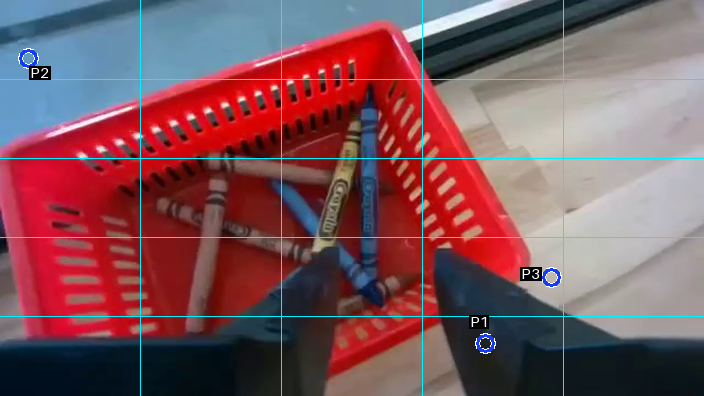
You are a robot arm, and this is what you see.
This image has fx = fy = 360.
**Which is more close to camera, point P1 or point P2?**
point P1

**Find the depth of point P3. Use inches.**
7.0

